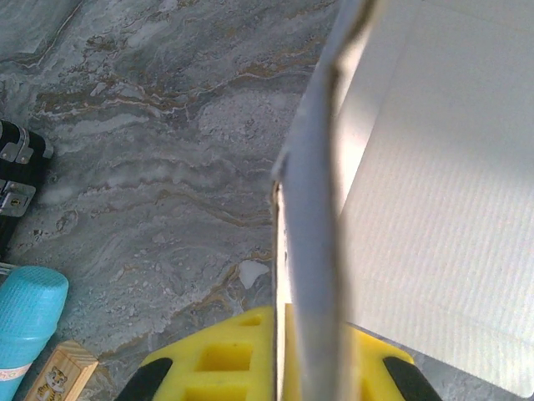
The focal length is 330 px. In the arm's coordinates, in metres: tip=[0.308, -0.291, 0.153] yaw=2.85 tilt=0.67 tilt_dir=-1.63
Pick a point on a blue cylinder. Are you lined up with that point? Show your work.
Blue cylinder: pixel (34, 290)
Spot straight below the gripper: (311, 291)
Error right in the picture ≈ -0.184 m
Error up in the picture ≈ 0.001 m
Picture right, in the arm's axes = (cos(yaw), sin(yaw)) = (cos(2.85), sin(2.85)) = (-0.958, 0.287)
Picture up, in the arm's axes = (-sin(yaw), cos(yaw)) = (-0.287, -0.958)
Move = error right × picture right + error up × picture up = -0.184 × (-0.958, 0.287) + 0.001 × (-0.287, -0.958) = (0.176, -0.054) m
Goal = tip + move = (0.308, -0.291) + (0.176, -0.054) = (0.484, -0.345) m
Distance to move = √(0.176² + (-0.054)²) = 0.184 m
Lined up (within 0.02 m)? 0.184 ≥ 0.02, so no
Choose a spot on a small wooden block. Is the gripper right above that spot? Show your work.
Small wooden block: pixel (65, 373)
Spot straight below the gripper: (311, 291)
Error right in the picture ≈ -0.175 m
Error up in the picture ≈ -0.059 m
Picture right, in the arm's axes = (cos(yaw), sin(yaw)) = (cos(2.85), sin(2.85)) = (-0.958, 0.287)
Picture up, in the arm's axes = (-sin(yaw), cos(yaw)) = (-0.287, -0.958)
Move = error right × picture right + error up × picture up = -0.175 × (-0.958, 0.287) + (-0.059) × (-0.287, -0.958) = (0.185, 0.006) m
Goal = tip + move = (0.308, -0.291) + (0.185, 0.006) = (0.493, -0.285) m
Distance to move = √(0.185² + 0.006²) = 0.185 m
Lined up (within 0.02 m)? 0.185 ≥ 0.02, so no
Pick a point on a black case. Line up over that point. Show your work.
Black case: pixel (27, 152)
Spot straight below the gripper: (311, 291)
Error right in the picture ≈ -0.209 m
Error up in the picture ≈ 0.101 m
Picture right, in the arm's axes = (cos(yaw), sin(yaw)) = (cos(2.85), sin(2.85)) = (-0.958, 0.287)
Picture up, in the arm's axes = (-sin(yaw), cos(yaw)) = (-0.287, -0.958)
Move = error right × picture right + error up × picture up = -0.209 × (-0.958, 0.287) + 0.101 × (-0.287, -0.958) = (0.171, -0.157) m
Goal = tip + move = (0.308, -0.291) + (0.171, -0.157) = (0.479, -0.448) m
Distance to move = √(0.171² + (-0.157)²) = 0.232 m
Already lined up (within 0.02 m)? 0.232 ≥ 0.02, so no
